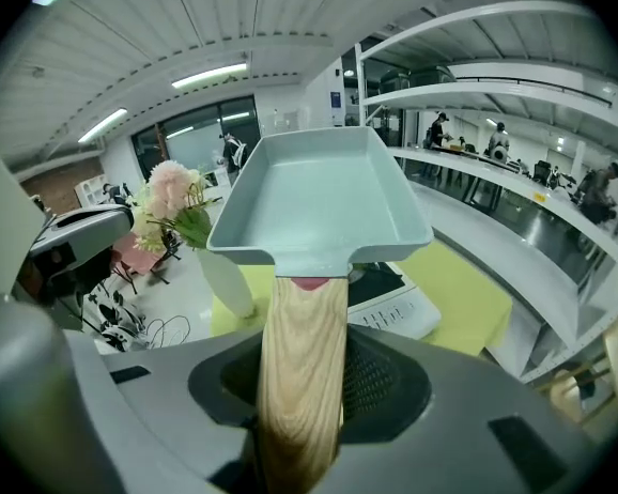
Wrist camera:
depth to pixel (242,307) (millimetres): 354
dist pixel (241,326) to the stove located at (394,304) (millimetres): 343
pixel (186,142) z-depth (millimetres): 3158
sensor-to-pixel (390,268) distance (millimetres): 324
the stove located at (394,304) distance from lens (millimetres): 261
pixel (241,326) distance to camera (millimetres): 356
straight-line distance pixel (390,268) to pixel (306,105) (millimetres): 4714
